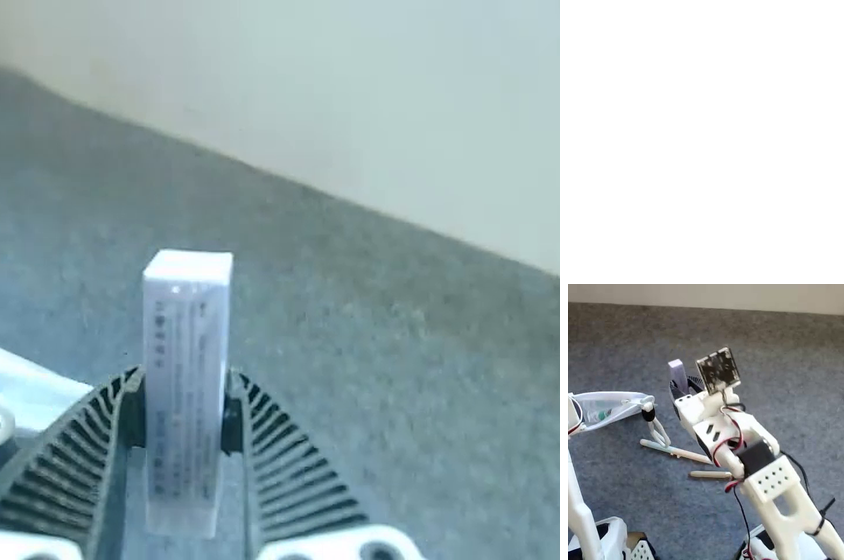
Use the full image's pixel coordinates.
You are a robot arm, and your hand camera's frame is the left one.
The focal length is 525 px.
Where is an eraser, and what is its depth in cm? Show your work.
Location: (185, 363)
Edges: (145, 391), (224, 395)
Span in the image = √((224 − 145)² + (395 − 391)²) = 79 px
Real span ≈ 1.8 cm
Distance from the camera = focal length × real span ÷ span in the image = 525 × 1.8 ÷ 79 = 12.0 cm
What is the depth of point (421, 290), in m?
0.40
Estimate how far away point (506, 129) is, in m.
0.36
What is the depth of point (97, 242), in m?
0.44
